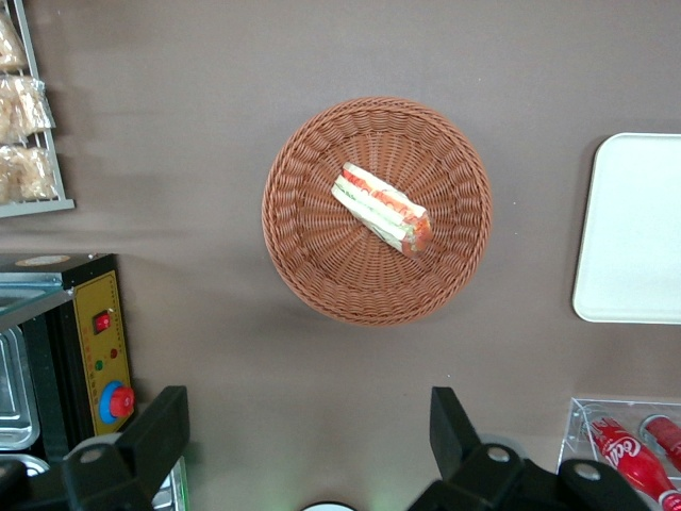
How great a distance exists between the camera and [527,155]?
0.559 meters

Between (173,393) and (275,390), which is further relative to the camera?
(275,390)

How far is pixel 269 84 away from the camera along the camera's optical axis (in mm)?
547

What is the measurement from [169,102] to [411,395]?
55.2 cm

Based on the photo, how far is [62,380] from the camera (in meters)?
0.509

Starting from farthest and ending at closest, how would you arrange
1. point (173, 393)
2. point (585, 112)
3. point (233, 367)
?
point (233, 367)
point (585, 112)
point (173, 393)

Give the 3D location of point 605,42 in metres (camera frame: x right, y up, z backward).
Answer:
(0.335, 0.280, -0.524)

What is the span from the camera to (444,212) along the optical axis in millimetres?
563

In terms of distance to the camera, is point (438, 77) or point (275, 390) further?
point (275, 390)

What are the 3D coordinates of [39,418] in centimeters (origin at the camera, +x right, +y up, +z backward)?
(-37.9, -19.7, -51.2)

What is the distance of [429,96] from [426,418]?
18.94 inches

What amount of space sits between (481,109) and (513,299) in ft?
0.897

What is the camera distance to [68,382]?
51.4 centimetres

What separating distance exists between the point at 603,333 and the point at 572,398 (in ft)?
0.371

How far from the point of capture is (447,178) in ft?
1.804

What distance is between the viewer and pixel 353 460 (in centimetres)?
67.4

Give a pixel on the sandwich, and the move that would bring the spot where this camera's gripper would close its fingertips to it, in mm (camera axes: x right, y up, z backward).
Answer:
(381, 208), offset (56, 114, -317)

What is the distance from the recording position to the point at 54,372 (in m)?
0.496
